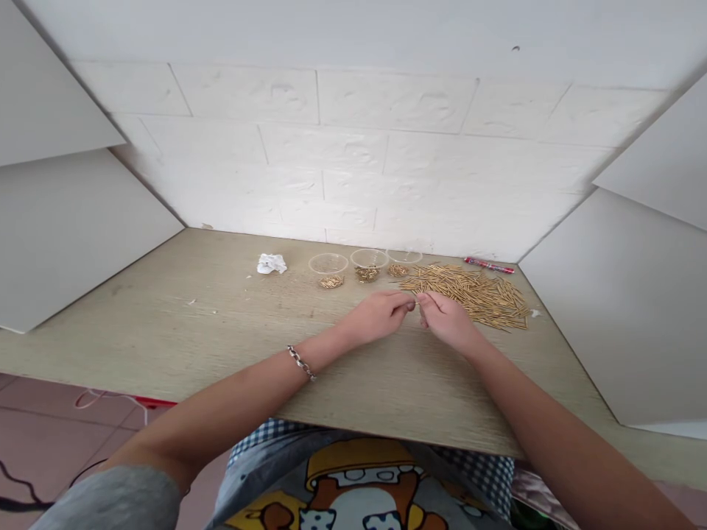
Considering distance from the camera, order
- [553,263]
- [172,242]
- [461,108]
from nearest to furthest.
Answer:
[461,108], [553,263], [172,242]

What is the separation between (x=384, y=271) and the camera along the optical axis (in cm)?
45.9

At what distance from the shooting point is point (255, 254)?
1.676ft

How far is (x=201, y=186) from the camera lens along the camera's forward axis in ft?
1.586

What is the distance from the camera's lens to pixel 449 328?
27.7 cm

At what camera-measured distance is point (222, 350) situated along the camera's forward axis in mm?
320

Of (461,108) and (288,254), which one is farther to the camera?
(288,254)

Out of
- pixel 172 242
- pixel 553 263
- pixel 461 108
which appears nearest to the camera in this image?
pixel 461 108

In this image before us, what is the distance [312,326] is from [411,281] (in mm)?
214

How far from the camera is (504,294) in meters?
0.429

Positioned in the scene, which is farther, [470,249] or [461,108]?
[470,249]

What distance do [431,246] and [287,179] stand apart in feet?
1.122

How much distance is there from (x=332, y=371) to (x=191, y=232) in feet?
1.800

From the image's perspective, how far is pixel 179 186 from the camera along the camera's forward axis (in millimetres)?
496

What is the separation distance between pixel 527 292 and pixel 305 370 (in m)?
0.436

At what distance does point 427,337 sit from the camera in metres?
0.346

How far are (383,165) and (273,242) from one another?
1.070 ft

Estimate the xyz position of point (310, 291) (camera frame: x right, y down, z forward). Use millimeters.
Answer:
(-76, 62, 418)

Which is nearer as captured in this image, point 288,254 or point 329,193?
point 329,193

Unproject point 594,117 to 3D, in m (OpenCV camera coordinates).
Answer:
(0.298, -0.240, 0.285)

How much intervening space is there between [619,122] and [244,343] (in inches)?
24.21

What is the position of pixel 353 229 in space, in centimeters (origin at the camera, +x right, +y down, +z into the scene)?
(0.1, -10.2, 51.4)

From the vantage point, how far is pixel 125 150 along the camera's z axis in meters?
0.433
